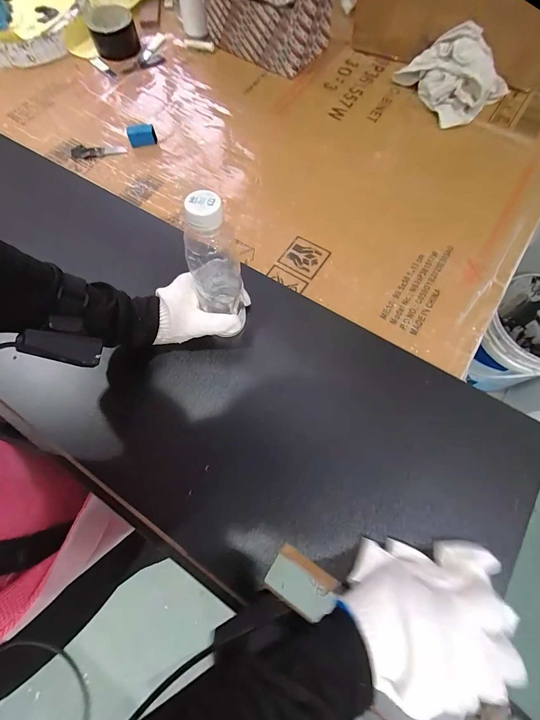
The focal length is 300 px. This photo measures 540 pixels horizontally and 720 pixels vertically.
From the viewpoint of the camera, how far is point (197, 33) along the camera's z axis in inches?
24.47

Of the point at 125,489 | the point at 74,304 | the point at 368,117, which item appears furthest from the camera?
the point at 368,117

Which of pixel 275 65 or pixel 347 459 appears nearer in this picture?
pixel 347 459

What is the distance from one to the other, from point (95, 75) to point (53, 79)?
83mm

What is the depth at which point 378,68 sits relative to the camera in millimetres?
569

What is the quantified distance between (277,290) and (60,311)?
0.863 ft

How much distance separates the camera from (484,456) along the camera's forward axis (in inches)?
13.92

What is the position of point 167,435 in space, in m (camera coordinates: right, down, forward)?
(-0.128, 0.094, 0.378)

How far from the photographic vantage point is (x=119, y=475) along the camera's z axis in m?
0.356

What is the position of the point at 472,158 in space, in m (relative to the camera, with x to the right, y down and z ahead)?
(0.315, -0.314, 0.474)

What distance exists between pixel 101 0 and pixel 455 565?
1162 millimetres

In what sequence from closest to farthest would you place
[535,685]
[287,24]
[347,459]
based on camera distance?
[347,459] → [287,24] → [535,685]

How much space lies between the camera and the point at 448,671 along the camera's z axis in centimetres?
24.4

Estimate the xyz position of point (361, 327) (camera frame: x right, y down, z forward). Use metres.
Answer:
(0.126, -0.045, 0.415)

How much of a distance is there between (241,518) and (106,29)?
2.963 ft

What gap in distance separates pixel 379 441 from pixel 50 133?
0.786 metres

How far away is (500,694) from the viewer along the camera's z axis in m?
0.241

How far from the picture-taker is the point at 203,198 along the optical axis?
0.841 ft

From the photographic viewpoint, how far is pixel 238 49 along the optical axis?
58.3 centimetres

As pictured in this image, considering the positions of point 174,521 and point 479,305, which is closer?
point 174,521

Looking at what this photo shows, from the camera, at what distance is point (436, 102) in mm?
527

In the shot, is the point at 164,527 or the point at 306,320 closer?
the point at 164,527

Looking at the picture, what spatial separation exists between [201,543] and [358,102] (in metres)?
0.770
